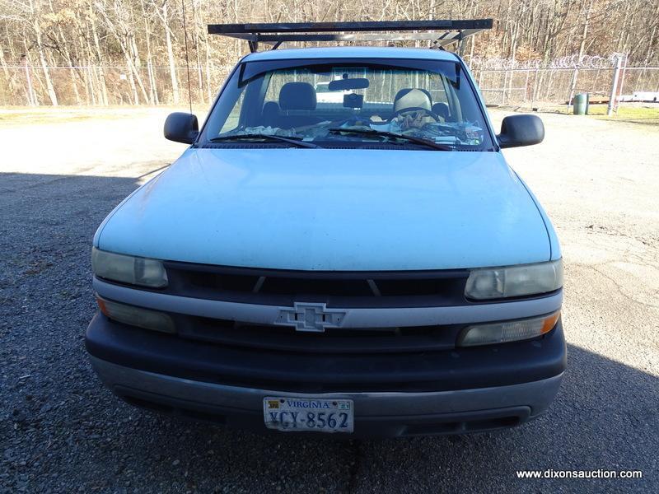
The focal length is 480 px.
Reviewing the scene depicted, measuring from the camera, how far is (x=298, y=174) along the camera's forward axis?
94.5 inches

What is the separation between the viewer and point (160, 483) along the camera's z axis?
7.11 ft

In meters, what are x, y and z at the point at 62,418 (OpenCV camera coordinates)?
(-1.43, 0.92, 2.55)

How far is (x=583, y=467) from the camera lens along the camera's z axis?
7.46 feet

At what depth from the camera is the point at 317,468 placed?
2.26 metres

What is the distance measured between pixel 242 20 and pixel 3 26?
18306mm

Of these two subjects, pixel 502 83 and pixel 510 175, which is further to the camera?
pixel 502 83

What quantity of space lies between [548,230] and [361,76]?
77.6 inches

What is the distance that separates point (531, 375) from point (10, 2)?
40.3 meters

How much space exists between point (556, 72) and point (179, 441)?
3628 cm

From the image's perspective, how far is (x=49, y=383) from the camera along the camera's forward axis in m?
2.85

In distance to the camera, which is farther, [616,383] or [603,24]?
[603,24]

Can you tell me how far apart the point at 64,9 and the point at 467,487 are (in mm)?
39681

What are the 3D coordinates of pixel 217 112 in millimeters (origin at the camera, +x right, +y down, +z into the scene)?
(-775, -928, 3293)

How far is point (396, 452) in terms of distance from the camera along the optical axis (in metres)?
2.36

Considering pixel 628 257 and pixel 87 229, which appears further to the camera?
pixel 87 229

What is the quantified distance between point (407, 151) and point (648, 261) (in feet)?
11.1

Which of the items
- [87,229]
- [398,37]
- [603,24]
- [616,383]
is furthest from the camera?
[603,24]

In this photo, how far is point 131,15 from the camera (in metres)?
35.7

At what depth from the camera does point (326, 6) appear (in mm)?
40844

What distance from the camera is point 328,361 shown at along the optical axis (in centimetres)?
182

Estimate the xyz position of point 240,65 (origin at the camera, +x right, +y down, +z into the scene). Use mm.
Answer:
(-679, -1380, 3629)

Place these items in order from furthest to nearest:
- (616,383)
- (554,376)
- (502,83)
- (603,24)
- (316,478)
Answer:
(603,24)
(502,83)
(616,383)
(316,478)
(554,376)
